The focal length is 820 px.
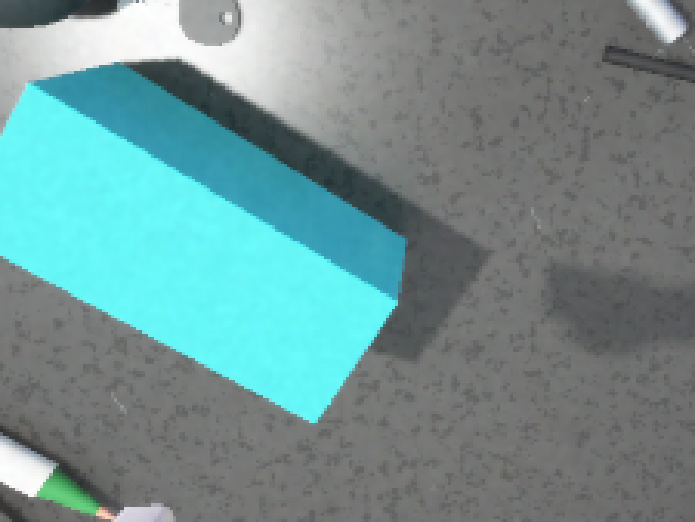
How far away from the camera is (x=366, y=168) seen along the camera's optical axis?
13.41 inches

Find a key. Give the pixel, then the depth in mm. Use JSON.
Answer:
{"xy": [193, 13], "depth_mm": 327}

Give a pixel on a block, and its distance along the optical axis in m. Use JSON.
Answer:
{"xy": [186, 233], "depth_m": 0.279}

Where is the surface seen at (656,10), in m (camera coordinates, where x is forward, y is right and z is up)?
(0.296, 0.116, 0.095)

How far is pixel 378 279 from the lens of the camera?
0.943 ft

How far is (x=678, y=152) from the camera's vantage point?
1.062 feet

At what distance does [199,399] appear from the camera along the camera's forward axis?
382mm

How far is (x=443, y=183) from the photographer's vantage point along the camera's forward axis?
33.9cm

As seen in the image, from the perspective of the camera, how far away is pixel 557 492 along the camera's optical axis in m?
0.38

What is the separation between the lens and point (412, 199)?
1.124 feet

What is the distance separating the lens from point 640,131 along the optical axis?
32.3 centimetres

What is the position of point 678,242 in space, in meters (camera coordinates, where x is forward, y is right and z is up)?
(0.335, 0.142, 0.008)
